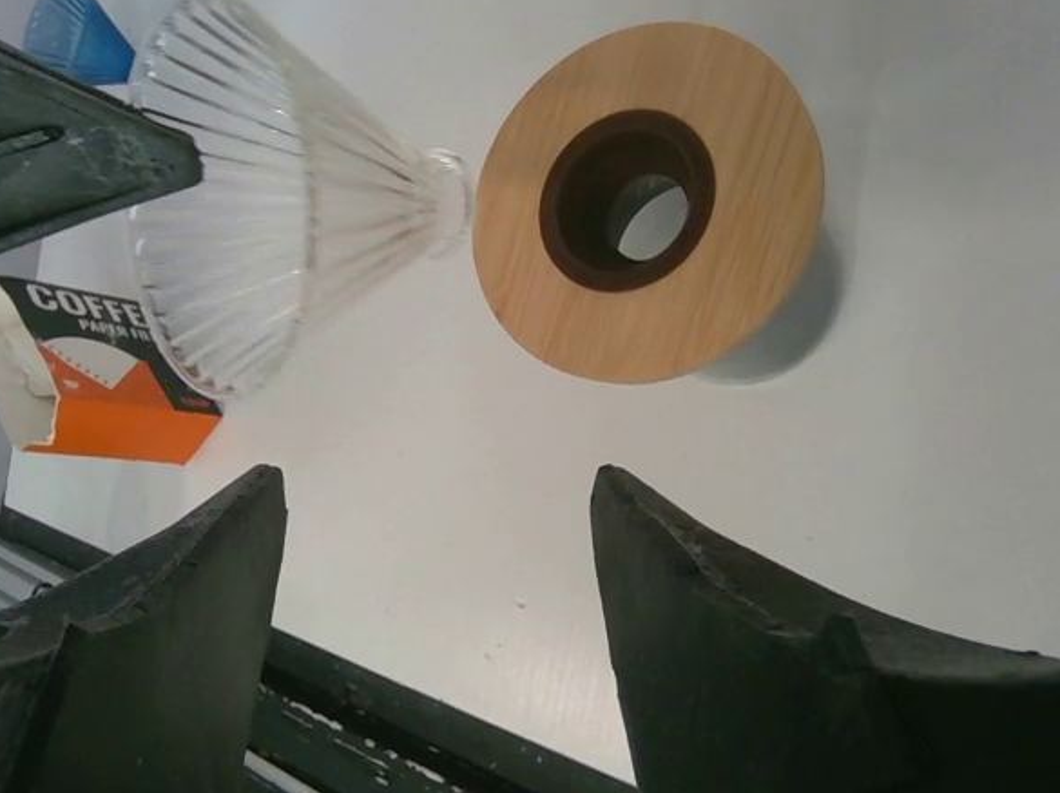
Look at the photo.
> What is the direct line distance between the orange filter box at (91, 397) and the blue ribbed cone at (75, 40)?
roughly 12.6 inches
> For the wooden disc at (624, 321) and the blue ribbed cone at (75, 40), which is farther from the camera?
the blue ribbed cone
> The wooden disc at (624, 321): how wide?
roughly 4.6 inches
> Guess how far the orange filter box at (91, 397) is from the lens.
roughly 19.7 inches
